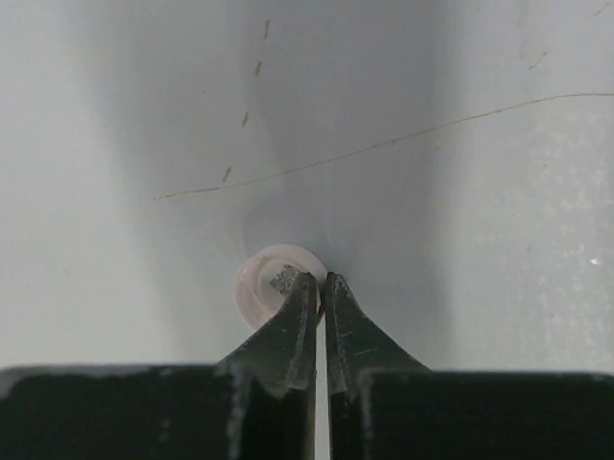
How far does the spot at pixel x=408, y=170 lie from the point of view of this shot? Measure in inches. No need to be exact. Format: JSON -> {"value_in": 5}
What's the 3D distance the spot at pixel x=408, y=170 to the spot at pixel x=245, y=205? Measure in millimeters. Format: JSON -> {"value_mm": 54}
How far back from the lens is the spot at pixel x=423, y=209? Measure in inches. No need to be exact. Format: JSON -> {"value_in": 5}
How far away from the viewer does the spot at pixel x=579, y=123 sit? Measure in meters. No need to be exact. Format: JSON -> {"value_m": 0.12}
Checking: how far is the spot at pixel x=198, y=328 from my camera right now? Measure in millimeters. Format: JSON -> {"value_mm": 180}
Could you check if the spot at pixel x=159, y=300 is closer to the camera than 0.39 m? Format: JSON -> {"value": true}
